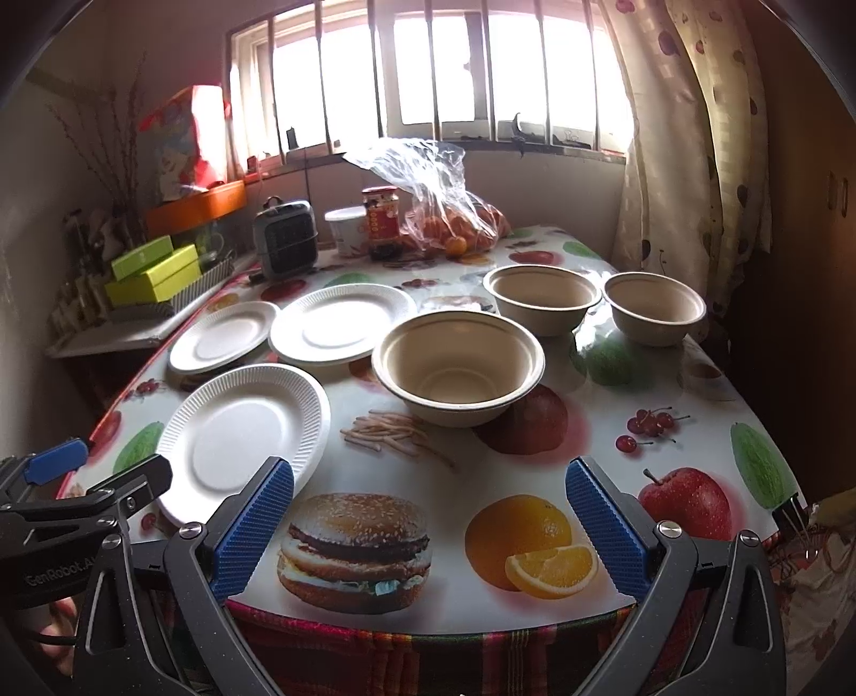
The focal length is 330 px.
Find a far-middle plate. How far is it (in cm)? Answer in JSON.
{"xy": [337, 325], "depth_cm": 37.9}
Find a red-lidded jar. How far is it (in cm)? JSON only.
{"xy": [379, 199], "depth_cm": 51.6}
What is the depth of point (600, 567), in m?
0.145
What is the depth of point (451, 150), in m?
0.571
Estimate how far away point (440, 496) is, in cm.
20.2
